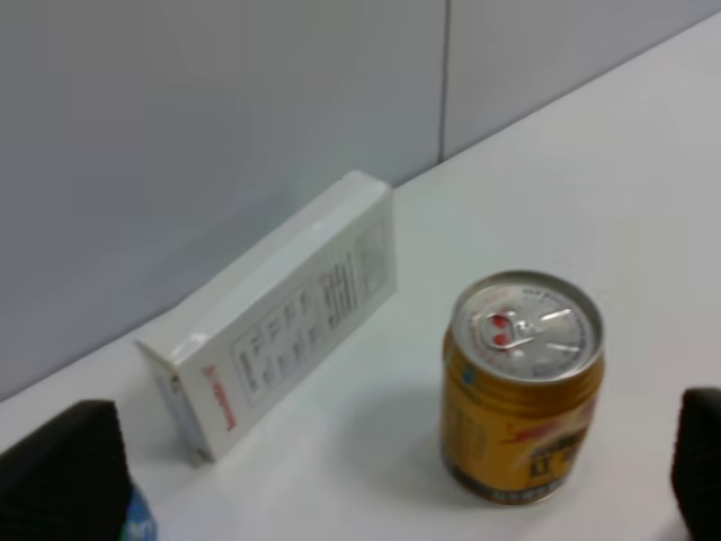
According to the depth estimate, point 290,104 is 0.434 m from the camera.
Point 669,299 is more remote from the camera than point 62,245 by 0.071 m.
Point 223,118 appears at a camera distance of 0.404 m.
